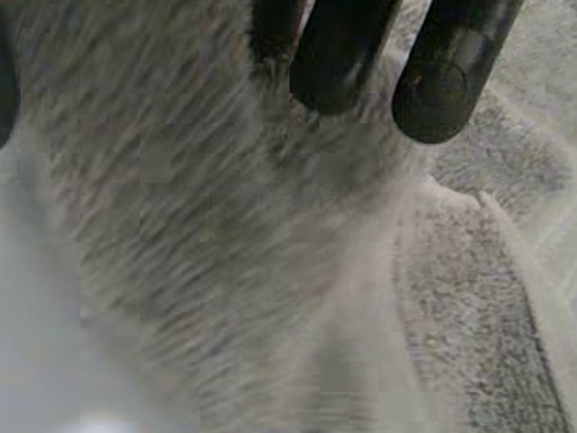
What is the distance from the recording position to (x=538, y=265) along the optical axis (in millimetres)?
248

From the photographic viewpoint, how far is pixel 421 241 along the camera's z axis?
0.761 ft

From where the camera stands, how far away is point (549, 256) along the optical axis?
11.52 inches

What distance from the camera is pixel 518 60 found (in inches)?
12.47

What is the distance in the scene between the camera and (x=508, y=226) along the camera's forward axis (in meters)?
0.26

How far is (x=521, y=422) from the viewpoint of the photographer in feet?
0.70
